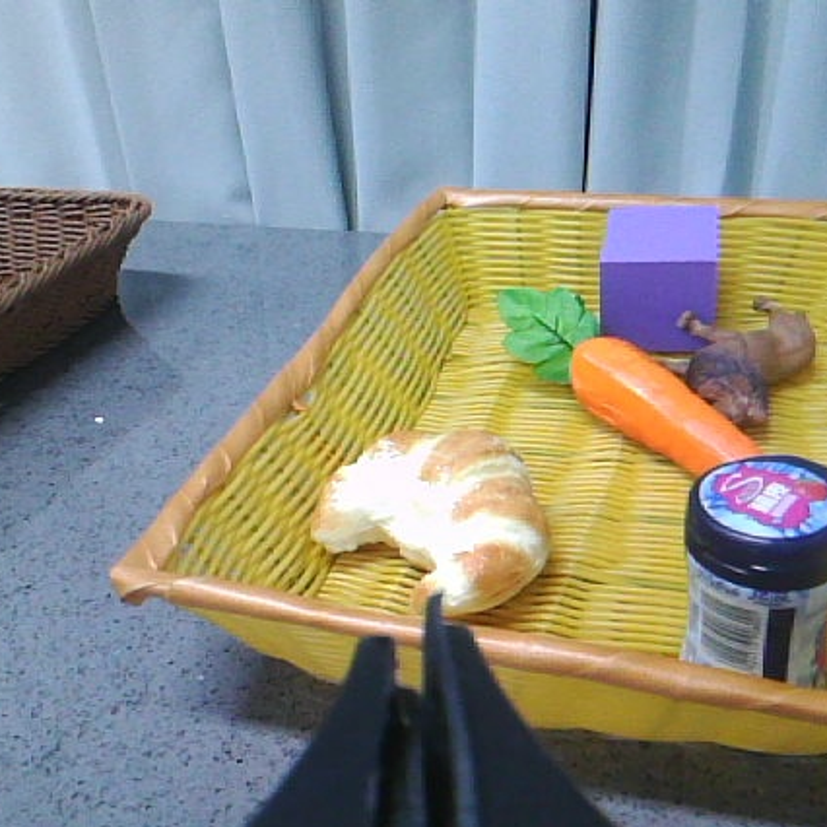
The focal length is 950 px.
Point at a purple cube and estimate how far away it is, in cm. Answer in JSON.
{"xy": [662, 247], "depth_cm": 51.1}
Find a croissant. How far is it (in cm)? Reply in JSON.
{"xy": [441, 496], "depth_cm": 37.2}
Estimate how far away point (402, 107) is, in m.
0.74
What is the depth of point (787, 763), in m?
0.32
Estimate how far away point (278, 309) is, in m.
0.67
